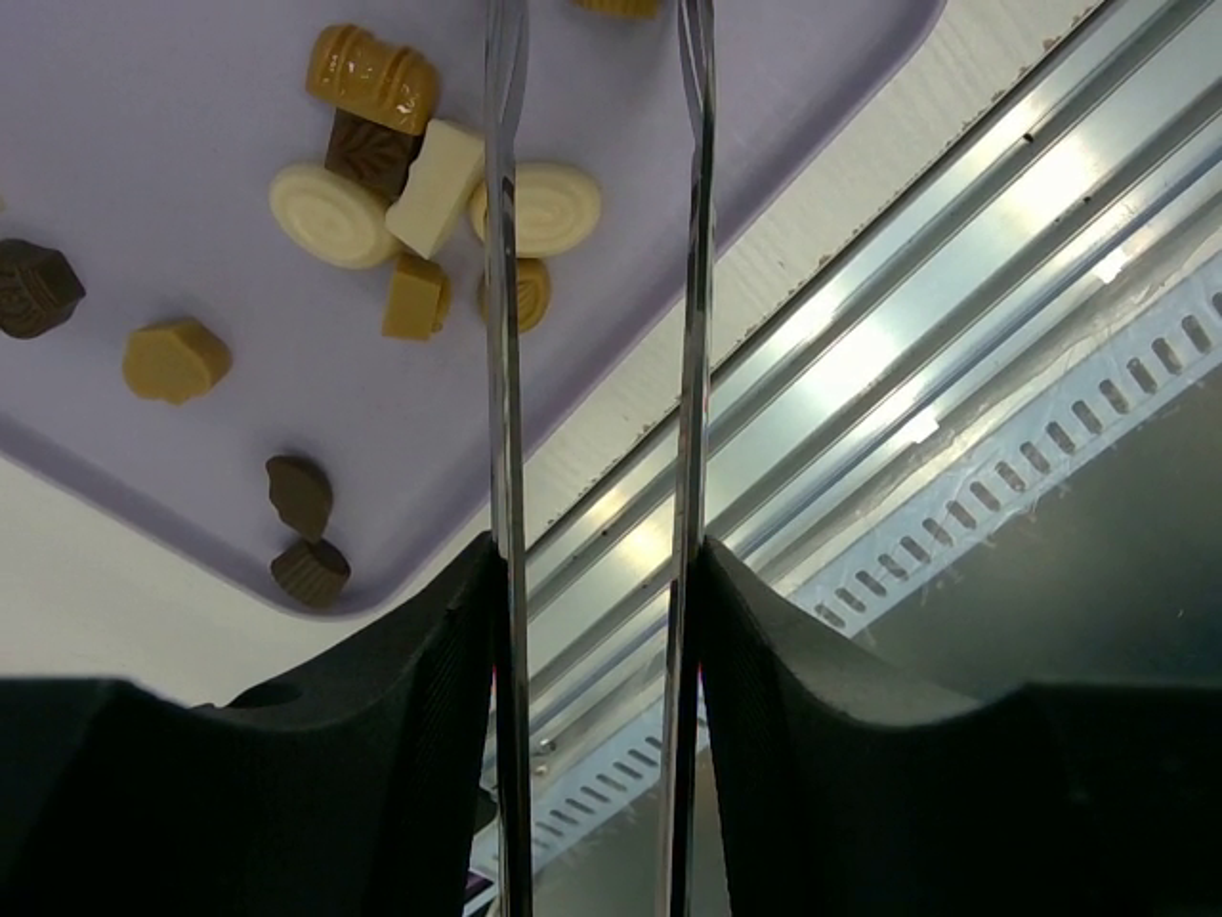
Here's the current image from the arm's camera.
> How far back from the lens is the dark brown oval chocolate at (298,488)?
9.9 in
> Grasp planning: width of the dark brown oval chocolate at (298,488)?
0.8 in
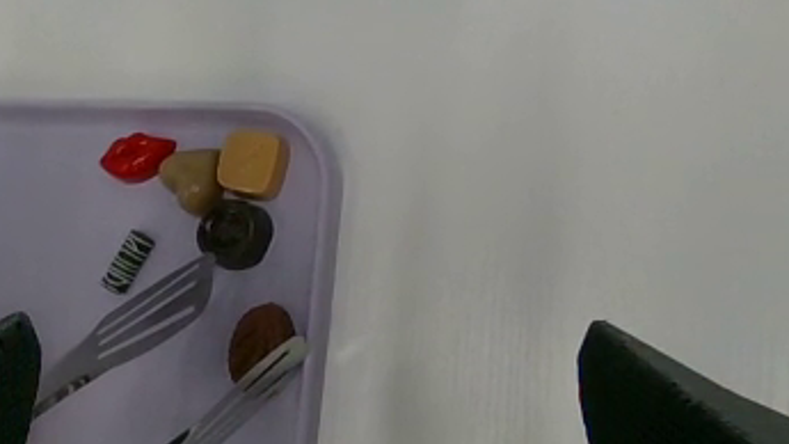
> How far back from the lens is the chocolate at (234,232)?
13.5 in
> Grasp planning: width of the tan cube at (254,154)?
1.0 in
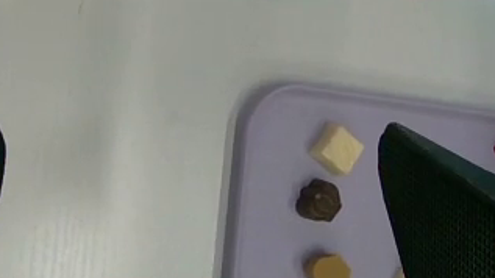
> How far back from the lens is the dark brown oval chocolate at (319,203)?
14.8 in
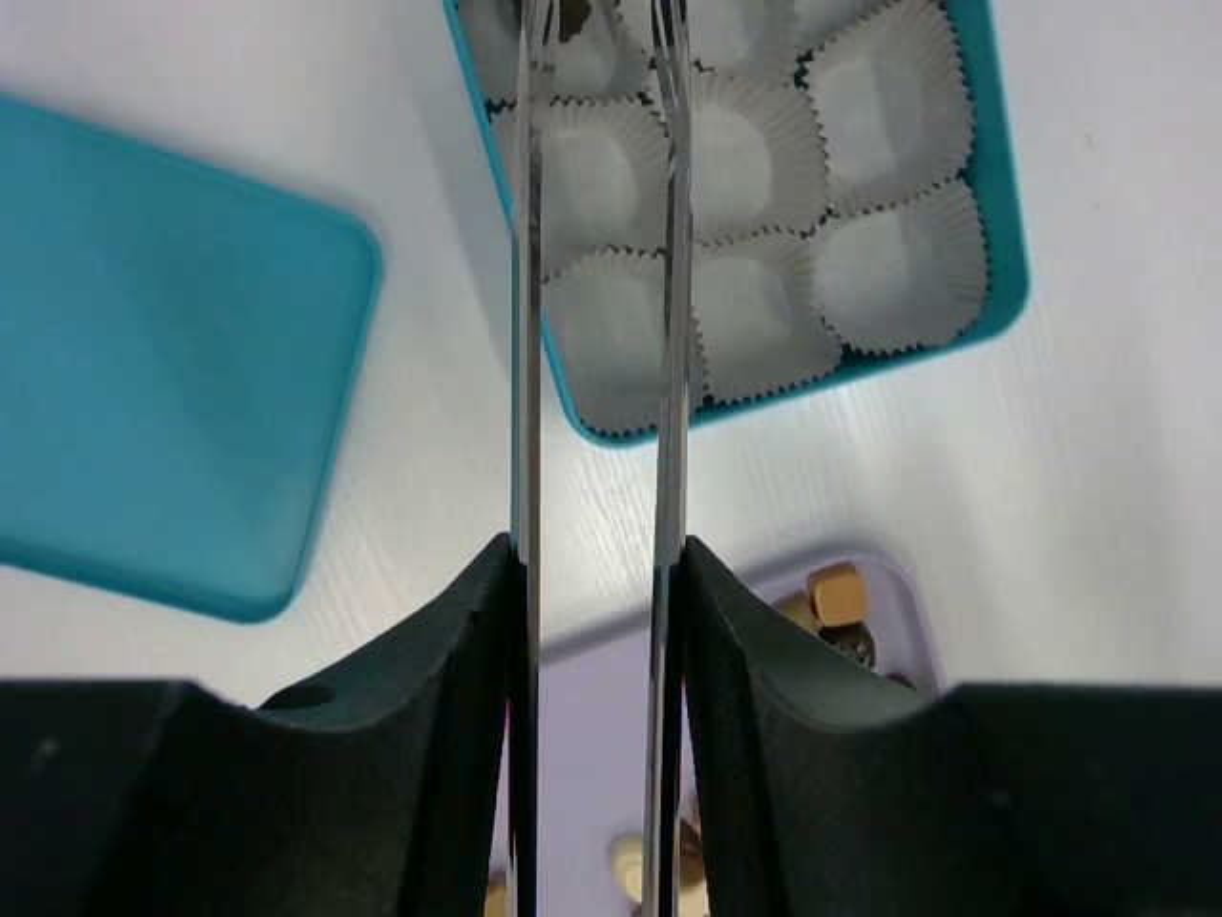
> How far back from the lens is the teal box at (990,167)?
11.1 in
